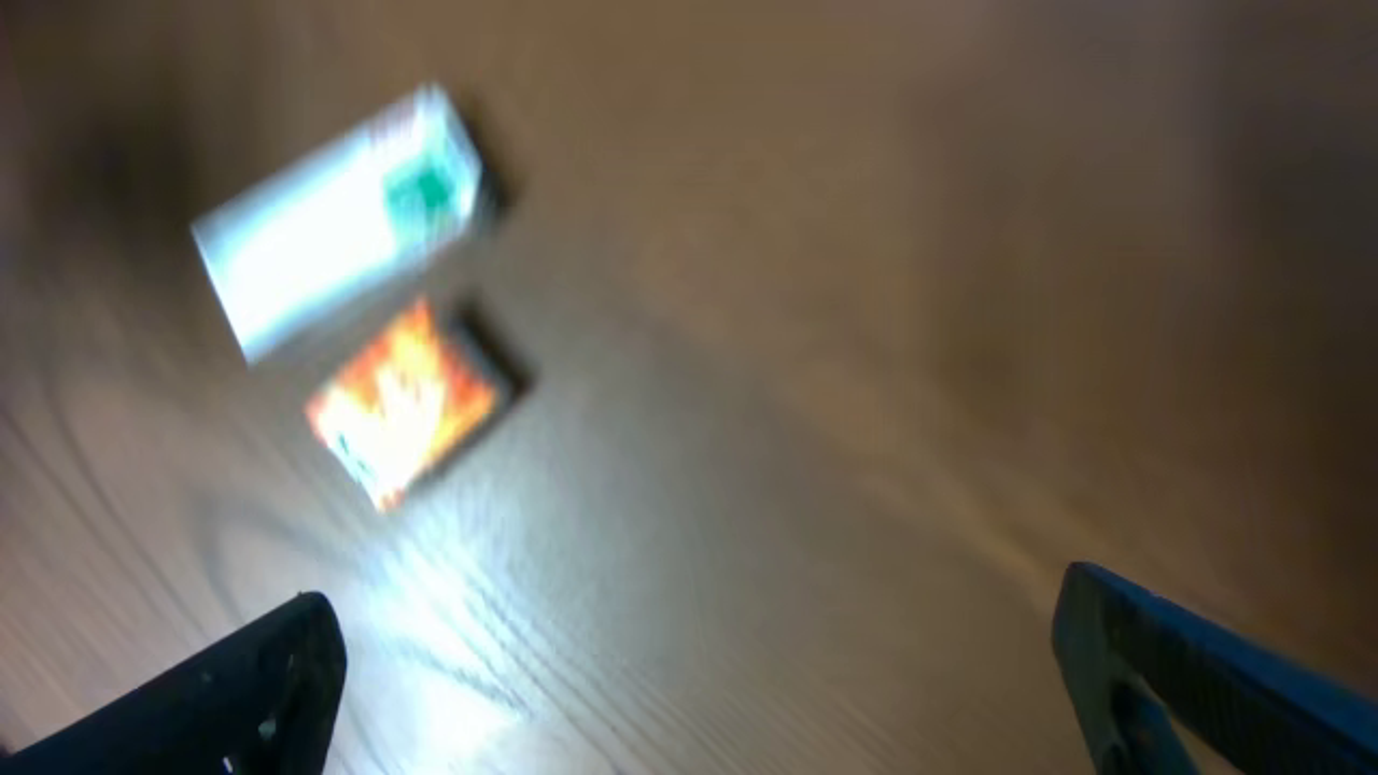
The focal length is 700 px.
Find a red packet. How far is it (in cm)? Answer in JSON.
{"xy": [414, 397], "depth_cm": 28.5}
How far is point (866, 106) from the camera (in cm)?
28.8
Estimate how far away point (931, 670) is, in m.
0.288
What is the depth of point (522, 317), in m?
0.307
